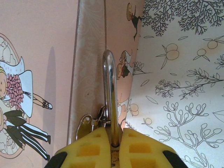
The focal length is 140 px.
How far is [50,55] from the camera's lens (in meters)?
0.088

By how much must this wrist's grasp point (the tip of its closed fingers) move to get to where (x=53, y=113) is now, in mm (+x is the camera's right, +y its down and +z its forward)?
(-43, -15, 2)

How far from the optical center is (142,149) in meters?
0.073

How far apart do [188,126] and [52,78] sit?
0.121m

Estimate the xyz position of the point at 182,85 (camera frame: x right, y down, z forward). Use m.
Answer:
(0.063, 0.002, 0.123)

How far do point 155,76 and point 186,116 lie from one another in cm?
4.6

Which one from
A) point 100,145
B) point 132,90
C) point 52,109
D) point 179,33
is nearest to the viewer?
point 100,145

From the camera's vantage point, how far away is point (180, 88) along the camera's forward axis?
124 mm

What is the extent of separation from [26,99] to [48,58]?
4.3cm

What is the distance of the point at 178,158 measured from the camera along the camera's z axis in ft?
0.189

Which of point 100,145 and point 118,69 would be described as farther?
point 118,69

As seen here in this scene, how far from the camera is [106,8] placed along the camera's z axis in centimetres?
8.9

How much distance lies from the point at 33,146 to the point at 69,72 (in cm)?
7.9

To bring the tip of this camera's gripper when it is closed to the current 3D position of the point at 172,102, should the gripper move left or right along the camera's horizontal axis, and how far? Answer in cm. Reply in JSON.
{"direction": "right", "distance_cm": 5.5}

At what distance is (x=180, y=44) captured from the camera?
12.1 centimetres

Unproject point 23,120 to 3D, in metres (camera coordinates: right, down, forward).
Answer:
(-0.077, 0.032, 0.116)

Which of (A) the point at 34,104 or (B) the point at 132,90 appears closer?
(A) the point at 34,104

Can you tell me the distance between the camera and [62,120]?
0.299 feet

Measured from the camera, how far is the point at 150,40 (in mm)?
134

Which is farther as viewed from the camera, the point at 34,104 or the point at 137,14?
the point at 137,14

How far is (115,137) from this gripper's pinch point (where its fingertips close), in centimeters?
1.1

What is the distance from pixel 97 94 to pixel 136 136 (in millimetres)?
40

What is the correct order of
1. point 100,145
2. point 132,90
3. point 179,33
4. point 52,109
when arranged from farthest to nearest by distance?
point 132,90
point 179,33
point 52,109
point 100,145

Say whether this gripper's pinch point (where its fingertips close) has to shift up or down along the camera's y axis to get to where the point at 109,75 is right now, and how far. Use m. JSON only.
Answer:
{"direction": "up", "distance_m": 0.040}

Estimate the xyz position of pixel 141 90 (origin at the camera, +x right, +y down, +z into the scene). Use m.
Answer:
(0.029, 0.007, 0.144)

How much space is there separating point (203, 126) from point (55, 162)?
0.120 metres

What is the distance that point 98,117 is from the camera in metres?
0.104
